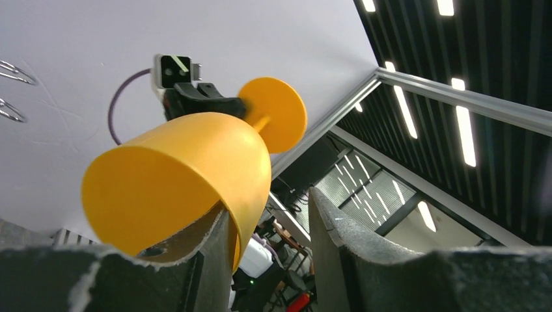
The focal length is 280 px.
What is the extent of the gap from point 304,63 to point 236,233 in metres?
0.703

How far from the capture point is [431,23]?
2.163m

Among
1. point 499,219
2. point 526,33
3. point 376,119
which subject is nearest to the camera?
point 526,33

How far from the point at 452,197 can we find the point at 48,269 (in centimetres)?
460.6

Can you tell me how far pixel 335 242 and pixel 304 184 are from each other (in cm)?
99.4

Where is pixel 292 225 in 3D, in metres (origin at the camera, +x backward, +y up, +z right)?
(-1.118, -0.274, 0.048)

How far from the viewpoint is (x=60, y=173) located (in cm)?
62.0

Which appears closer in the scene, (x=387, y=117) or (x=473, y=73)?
(x=473, y=73)

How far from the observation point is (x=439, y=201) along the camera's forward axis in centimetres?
392.6

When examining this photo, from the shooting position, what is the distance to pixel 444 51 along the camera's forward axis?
7.345 ft

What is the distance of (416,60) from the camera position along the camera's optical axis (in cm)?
256.4

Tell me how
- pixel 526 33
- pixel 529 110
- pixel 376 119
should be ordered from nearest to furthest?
pixel 529 110 < pixel 526 33 < pixel 376 119

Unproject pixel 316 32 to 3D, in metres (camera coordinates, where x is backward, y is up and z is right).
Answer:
(-0.731, 0.326, 0.094)

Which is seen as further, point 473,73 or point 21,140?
point 473,73

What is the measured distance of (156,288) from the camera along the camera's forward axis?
4.9cm

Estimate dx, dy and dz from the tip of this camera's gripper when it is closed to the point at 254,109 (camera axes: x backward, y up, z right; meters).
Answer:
(-0.116, 0.063, -0.023)

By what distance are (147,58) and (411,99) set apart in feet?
10.487

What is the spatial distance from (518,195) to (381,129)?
188.2 centimetres

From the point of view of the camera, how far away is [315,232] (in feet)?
0.383

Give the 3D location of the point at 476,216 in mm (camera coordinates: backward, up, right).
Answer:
(-3647, -775, 2561)

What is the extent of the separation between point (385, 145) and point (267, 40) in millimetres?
4158

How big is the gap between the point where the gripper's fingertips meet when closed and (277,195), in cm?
89.7

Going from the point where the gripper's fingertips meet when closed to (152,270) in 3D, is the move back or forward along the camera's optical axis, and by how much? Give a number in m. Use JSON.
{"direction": "back", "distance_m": 0.105}

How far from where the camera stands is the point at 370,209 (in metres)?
4.391

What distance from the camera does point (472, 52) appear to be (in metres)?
2.042

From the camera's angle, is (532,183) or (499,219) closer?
(532,183)

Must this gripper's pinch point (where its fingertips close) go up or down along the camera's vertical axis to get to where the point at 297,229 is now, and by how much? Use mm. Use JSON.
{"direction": "down", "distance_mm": 273}
